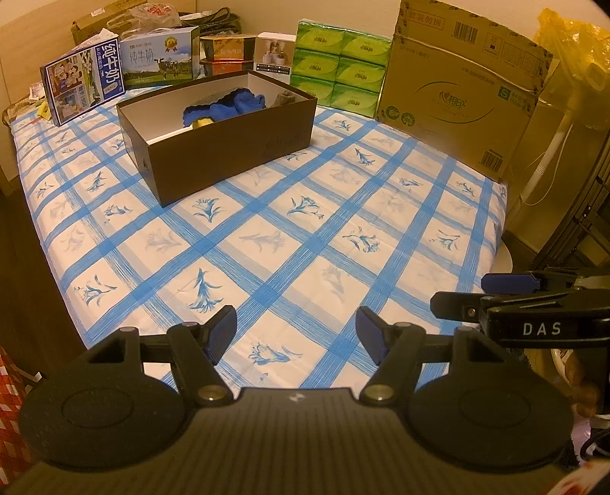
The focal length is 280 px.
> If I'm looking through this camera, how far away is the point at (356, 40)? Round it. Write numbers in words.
sixty-two centimetres
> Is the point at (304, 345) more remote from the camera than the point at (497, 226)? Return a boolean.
false
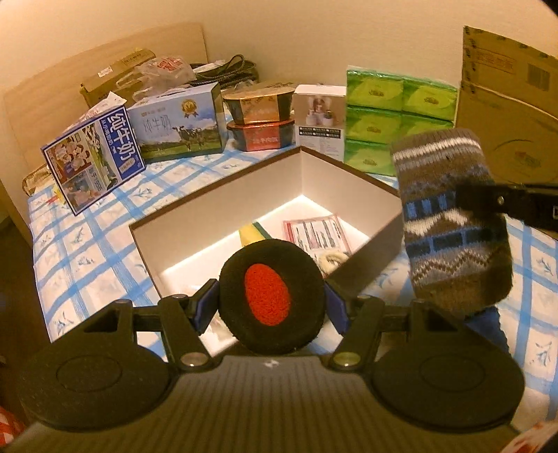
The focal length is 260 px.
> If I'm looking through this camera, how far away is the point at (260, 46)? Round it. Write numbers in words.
one hundred twenty-four centimetres
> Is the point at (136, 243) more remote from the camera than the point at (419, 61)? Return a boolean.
false
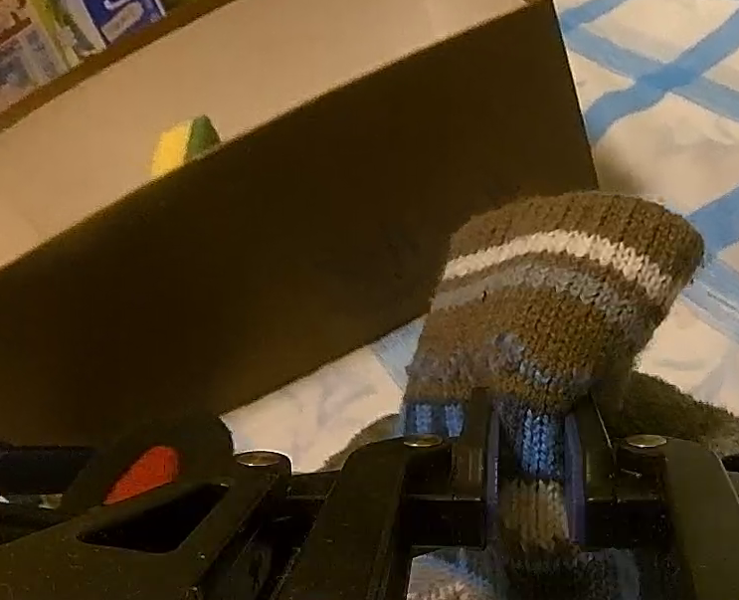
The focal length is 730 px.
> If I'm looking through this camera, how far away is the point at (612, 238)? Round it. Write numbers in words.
thirteen centimetres
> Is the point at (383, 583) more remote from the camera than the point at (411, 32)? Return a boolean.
false
